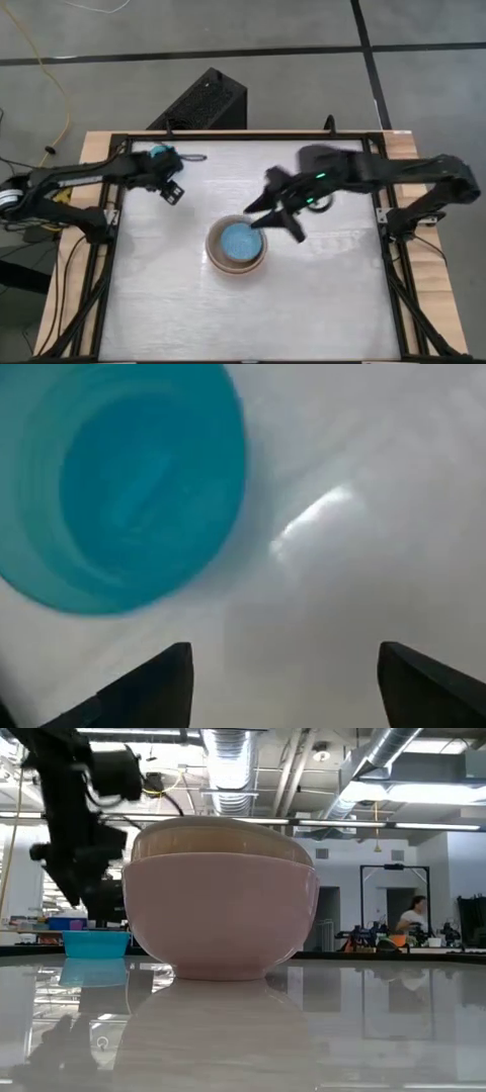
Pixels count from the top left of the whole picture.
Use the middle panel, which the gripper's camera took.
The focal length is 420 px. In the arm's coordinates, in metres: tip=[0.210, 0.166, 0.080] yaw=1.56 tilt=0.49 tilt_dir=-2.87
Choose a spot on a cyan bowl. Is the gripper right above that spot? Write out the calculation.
Cyan bowl: at (103, 478)
Spot straight below the gripper: (297, 653)
Gap right in the image ≈ -0.095 m
Gap up in the image ≈ 0.087 m
Image right, in the arm's axes = (cos(yaw), sin(yaw)) = (cos(1.56), sin(1.56)) = (0.011, 1.000)
Image up, in the arm's axes = (-sin(yaw), cos(yaw)) = (-1.000, 0.011)
Move = gap right × image right + gap up × image up = -0.095 × (0.011, 1.000) + 0.087 × (-1.000, 0.011) = (-0.088, -0.094) m
Target = tip + move = (0.210, 0.166) + (-0.088, -0.094) = (0.122, 0.072) m
Distance to move = √((-0.088)² + (-0.094)²) = 0.129 m
Lined up (within 0.02 m)? 0.129 ≥ 0.02, so no
